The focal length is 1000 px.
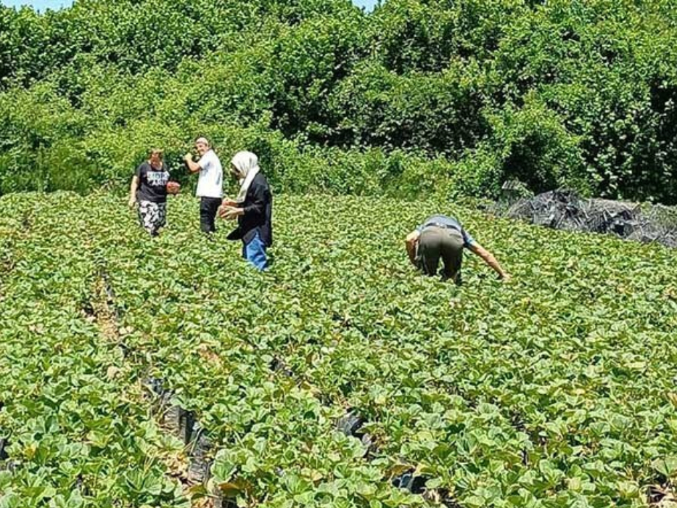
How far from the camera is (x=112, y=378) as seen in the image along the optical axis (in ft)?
17.3

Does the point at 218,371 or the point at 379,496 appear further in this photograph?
the point at 218,371

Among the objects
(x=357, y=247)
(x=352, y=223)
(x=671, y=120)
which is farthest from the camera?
(x=671, y=120)

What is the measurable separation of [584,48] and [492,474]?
22.5 meters

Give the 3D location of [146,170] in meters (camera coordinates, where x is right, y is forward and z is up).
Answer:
(-2.12, 11.02, 0.91)

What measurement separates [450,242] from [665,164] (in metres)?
18.5

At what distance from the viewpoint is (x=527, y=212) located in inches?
664

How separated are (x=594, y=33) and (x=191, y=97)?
1018 centimetres

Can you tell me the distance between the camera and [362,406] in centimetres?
472

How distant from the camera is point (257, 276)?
798cm

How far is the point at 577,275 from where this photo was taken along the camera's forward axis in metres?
9.11

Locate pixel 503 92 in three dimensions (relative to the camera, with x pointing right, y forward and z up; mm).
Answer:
(4163, 25265, 4080)

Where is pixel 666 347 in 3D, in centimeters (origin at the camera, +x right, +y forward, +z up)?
(197, 599, -56)

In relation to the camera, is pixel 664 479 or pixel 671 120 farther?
pixel 671 120

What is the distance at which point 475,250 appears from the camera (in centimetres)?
821

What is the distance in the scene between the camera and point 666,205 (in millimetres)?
24921

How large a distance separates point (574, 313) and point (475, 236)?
5.66m

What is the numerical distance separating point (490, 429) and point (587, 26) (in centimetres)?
2251

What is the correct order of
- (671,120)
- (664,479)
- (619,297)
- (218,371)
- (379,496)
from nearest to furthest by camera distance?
(379,496)
(664,479)
(218,371)
(619,297)
(671,120)

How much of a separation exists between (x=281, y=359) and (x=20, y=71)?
2617 centimetres

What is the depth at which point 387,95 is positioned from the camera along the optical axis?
2635 centimetres

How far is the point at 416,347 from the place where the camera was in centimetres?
577

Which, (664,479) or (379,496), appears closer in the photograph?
(379,496)
